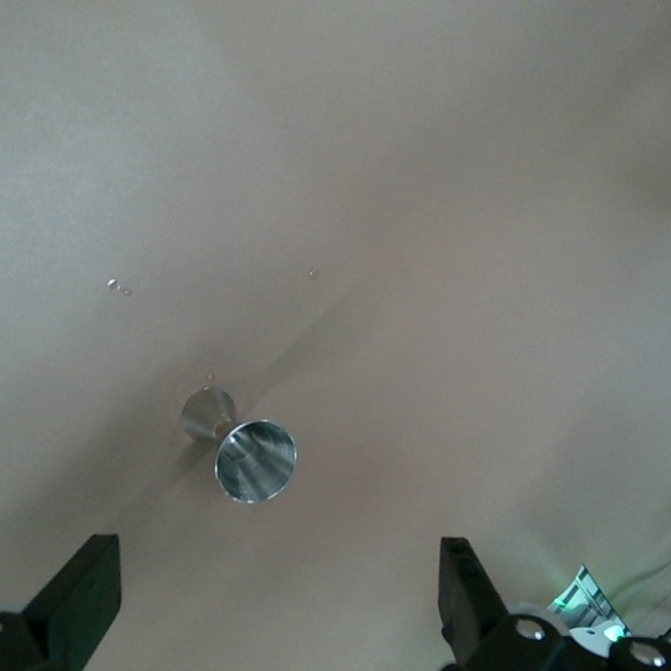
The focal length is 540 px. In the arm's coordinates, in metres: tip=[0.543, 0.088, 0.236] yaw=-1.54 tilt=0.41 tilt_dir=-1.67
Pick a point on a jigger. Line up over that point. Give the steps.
Jigger: pixel (257, 450)
Going straight down, the gripper lands at: (167, 386)
Gap right in the picture ≈ 0.033 m
Gap up in the picture ≈ -0.019 m
Picture right, in the arm's axes = (cos(yaw), sin(yaw)) = (cos(-1.54), sin(-1.54)) = (0.031, -1.000)
Picture up, in the arm's axes = (-sin(yaw), cos(yaw)) = (1.000, 0.031)
Move = gap right × picture right + gap up × picture up = 0.033 × (0.031, -1.000) + (-0.019) × (1.000, 0.031) = (-0.018, -0.034) m
Goal = tip + move = (0.543, 0.088) + (-0.018, -0.034) = (0.525, 0.054) m
Distance to move = √((-0.018)² + (-0.034)²) = 0.038 m
Lined up before moving (within 0.02 m)? 0.038 ≥ 0.02, so no
